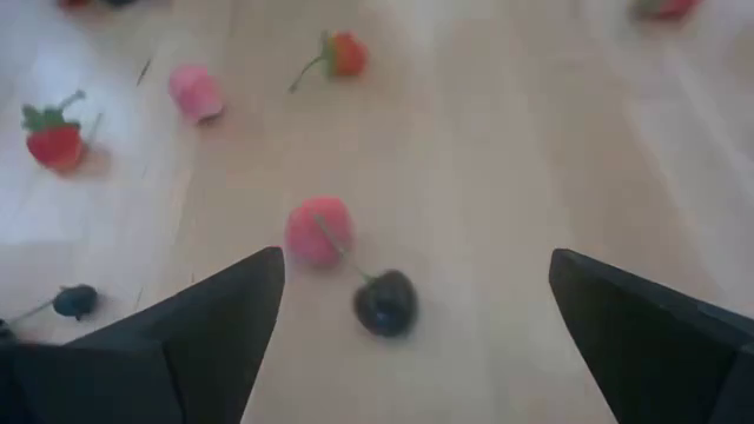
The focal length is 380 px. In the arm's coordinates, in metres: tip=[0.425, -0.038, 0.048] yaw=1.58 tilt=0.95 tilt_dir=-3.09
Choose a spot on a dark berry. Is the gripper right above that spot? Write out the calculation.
Dark berry: pixel (385, 300)
Spot straight below the gripper: (411, 326)
Error right in the image ≈ -0.010 m
Error up in the image ≈ 0.007 m
Image right, in the arm's axes = (cos(yaw), sin(yaw)) = (cos(1.58), sin(1.58)) = (-0.009, 1.000)
Image up, in the arm's axes = (-sin(yaw), cos(yaw)) = (-1.000, -0.009)
Move = error right × image right + error up × image up = -0.010 × (-0.009, 1.000) + 0.007 × (-1.000, -0.009) = (-0.007, -0.010) m
New position = tip + move = (0.425, -0.038) + (-0.007, -0.010) = (0.418, -0.048) m
Length of the move = √((-0.007)² + (-0.010)²) = 0.012 m
Lined up (within 0.02 m)? 0.012 < 0.02, so yes
